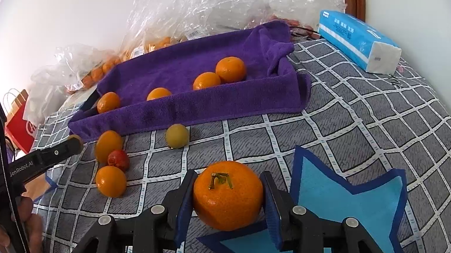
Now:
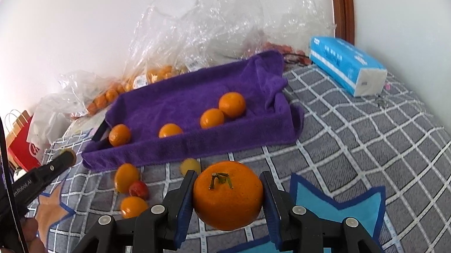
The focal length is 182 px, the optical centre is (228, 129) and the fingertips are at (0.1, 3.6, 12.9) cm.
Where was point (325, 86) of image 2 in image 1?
[335, 58]
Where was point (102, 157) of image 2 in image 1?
[87, 126]
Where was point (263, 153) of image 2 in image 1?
[263, 121]
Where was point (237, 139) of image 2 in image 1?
[233, 104]
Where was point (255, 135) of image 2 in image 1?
[254, 100]
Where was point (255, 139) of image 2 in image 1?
[254, 104]
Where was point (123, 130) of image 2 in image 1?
[112, 98]
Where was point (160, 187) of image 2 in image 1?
[142, 157]
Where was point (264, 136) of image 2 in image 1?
[265, 102]
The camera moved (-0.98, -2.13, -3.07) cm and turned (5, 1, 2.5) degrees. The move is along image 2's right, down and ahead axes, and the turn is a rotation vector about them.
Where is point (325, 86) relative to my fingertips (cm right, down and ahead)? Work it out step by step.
In image 1: (335, 58)
Lens distortion: too large to triangulate
Depth by eye ≈ 27.1 cm
Right of the camera ≈ 16.5 cm
Down from the camera ≈ -7.4 cm
Offset = (right, down, depth) - fingertips = (16.5, -7.4, 27.1) - (0.1, 3.6, 12.9) = (16.4, -11.0, 14.2) cm
If I closed now, would that point be between the fingertips? no
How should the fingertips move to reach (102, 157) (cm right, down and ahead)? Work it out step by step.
In image 1: (87, 126)
Lens distortion: too large to triangulate
Depth by eye ≈ 22.3 cm
Right of the camera ≈ -18.9 cm
Down from the camera ≈ 4.2 cm
Offset = (right, down, depth) - fingertips = (-18.9, 4.2, 22.3) - (0.1, 3.6, 12.9) = (-19.0, 0.6, 9.4) cm
If I closed now, would that point be between the fingertips? no
